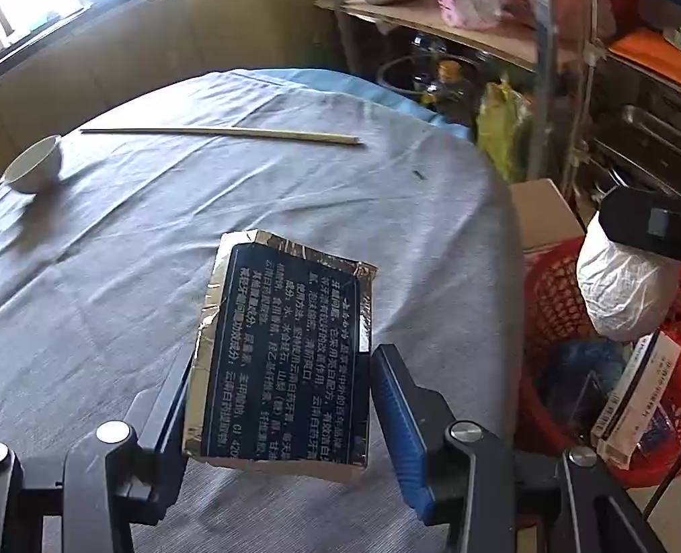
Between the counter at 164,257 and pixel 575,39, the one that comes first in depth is the counter at 164,257.
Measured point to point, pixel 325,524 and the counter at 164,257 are 273 millimetres apart.
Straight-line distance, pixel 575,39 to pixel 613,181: 220 millimetres.
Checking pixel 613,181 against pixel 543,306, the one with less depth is pixel 543,306.
